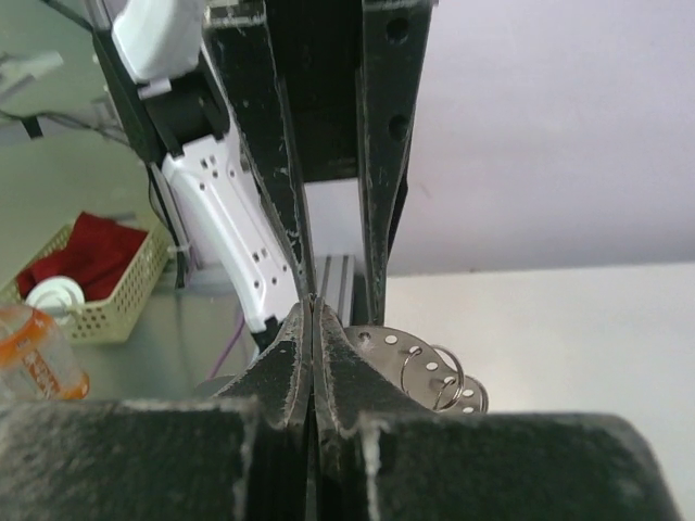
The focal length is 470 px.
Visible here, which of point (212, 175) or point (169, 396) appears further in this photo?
point (169, 396)

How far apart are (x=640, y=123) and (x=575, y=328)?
0.967 ft

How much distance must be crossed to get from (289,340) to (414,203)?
2.172 ft

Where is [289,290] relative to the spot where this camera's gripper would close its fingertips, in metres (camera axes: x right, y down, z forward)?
(-0.048, 0.013, 0.324)

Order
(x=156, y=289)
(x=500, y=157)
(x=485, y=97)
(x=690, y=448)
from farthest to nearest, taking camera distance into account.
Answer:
(x=156, y=289)
(x=500, y=157)
(x=485, y=97)
(x=690, y=448)

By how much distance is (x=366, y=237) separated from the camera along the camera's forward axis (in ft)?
0.596

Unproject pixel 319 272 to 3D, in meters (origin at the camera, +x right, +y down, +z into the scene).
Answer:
(-0.048, 0.021, 0.781)

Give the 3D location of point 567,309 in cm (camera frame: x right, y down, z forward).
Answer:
(29.7, 6.7, 65.5)

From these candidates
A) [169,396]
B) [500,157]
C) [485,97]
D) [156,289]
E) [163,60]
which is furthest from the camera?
[156,289]

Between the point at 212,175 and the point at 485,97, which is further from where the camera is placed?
the point at 485,97

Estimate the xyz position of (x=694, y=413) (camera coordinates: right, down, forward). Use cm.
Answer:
(36.0, 15.9, 50.8)

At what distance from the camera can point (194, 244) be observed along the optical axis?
2.670ft

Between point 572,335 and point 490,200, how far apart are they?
237 mm

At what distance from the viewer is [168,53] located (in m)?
0.373

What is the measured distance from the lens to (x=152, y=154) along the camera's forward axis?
0.431 meters

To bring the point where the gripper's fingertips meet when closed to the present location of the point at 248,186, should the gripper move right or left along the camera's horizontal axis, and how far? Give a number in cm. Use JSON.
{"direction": "left", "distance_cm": 9.0}

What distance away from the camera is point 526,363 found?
58.6 cm

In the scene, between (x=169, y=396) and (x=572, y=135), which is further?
(x=572, y=135)

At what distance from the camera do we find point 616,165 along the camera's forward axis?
2.278 ft

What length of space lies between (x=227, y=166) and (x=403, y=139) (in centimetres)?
32.0

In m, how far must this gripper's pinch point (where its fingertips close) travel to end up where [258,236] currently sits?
0.326

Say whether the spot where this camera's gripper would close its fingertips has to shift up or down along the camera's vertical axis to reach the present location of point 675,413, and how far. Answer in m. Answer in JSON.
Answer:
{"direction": "down", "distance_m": 0.143}

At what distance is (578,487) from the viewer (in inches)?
1.22

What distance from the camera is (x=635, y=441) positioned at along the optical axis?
0.034 metres

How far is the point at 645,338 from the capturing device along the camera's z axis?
59.9cm

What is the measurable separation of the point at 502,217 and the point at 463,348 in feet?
0.813

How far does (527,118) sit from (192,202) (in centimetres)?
47.4
